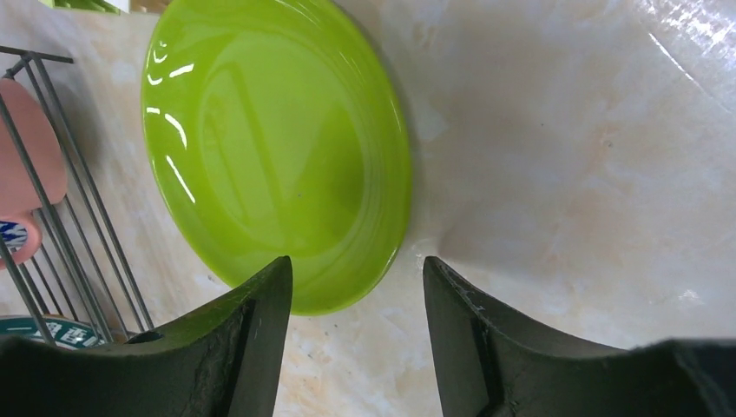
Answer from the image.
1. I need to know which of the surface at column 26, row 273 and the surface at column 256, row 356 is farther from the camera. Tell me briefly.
The surface at column 26, row 273 is the more distant one.
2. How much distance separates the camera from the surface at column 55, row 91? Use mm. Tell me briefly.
262 millimetres, roughly.
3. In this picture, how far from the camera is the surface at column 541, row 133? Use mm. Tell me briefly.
About 123 millimetres from the camera.
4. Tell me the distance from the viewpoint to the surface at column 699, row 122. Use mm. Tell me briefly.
The surface at column 699, row 122 sits about 103 millimetres away.
